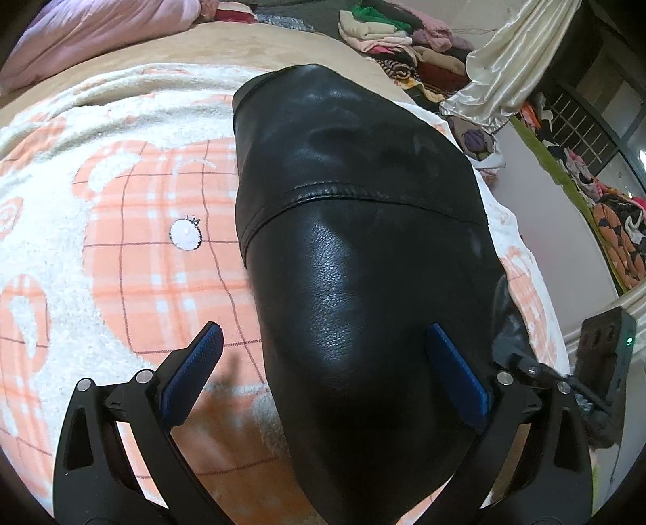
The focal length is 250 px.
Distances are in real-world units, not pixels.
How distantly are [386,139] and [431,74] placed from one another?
5.443ft

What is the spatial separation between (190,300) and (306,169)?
11.1 centimetres

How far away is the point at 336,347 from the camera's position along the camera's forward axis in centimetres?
8.9

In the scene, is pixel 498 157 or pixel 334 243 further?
pixel 498 157

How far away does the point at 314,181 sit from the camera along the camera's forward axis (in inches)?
4.08

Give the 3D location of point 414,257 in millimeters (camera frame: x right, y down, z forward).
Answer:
(42, 0, 109)

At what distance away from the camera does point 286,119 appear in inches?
4.86

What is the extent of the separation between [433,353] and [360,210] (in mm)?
71

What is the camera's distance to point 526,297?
0.974 feet

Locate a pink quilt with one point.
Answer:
[101,36]

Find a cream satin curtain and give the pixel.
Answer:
(521, 60)

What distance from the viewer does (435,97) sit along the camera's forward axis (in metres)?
1.26

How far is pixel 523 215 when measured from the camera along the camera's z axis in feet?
4.13

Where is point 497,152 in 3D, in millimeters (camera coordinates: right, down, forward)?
(1074, -648, 1152)

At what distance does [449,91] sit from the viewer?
128.1 centimetres

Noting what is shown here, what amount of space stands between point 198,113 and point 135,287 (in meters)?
0.23

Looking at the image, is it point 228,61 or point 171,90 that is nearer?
point 171,90

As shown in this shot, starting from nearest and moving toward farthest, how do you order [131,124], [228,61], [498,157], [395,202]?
[395,202], [131,124], [228,61], [498,157]

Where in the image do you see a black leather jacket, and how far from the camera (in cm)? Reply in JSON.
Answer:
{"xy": [355, 225], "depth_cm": 10.1}

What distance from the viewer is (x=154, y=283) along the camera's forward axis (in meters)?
0.14
